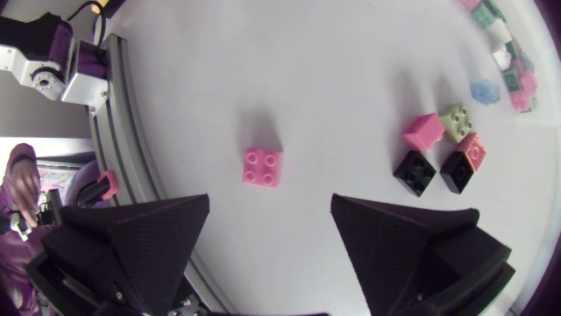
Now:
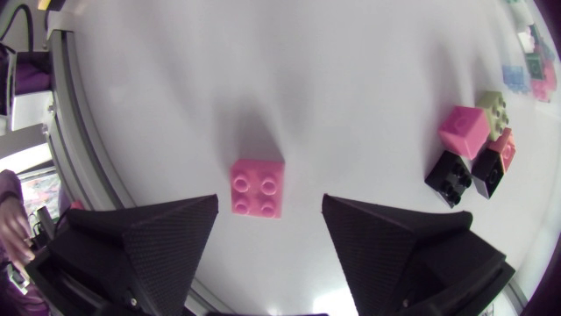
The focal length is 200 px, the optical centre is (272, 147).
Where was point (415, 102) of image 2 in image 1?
[379, 113]
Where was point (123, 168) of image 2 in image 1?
[158, 152]
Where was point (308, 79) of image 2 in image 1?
[302, 96]
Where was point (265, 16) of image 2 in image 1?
[277, 54]
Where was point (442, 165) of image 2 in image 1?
[406, 161]
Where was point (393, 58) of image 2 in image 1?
[362, 82]
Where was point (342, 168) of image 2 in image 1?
[323, 158]
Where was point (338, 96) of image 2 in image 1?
[321, 108]
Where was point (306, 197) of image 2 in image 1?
[297, 179]
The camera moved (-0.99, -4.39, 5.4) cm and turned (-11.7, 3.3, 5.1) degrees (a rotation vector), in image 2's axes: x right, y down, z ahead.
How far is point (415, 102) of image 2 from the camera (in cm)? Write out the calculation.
Same point in image 1: (379, 113)
Lens distortion: too large to triangulate
Depth by eye ≈ 10.9 cm
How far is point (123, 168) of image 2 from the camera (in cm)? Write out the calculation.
Same point in image 1: (158, 152)
Lens distortion: too large to triangulate
Depth by eye ≈ 15.0 cm
